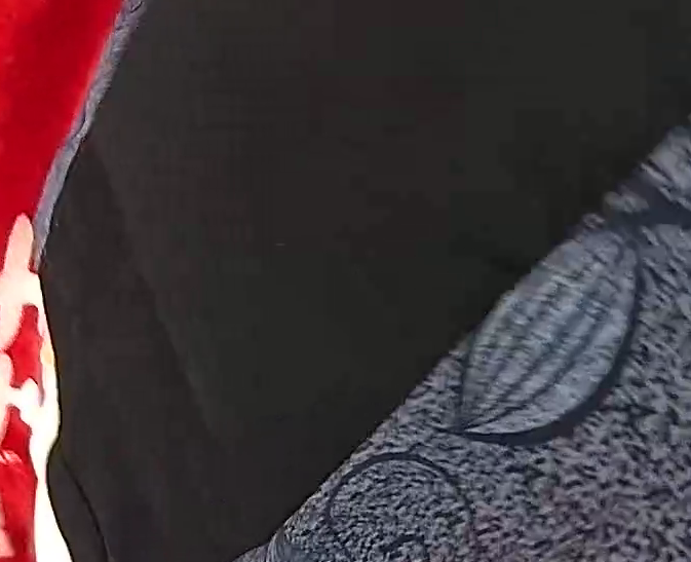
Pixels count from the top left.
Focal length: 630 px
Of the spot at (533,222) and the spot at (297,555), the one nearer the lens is the spot at (533,222).
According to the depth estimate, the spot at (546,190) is 9.4 cm from the camera.
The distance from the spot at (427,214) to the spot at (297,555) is 10.6 cm.
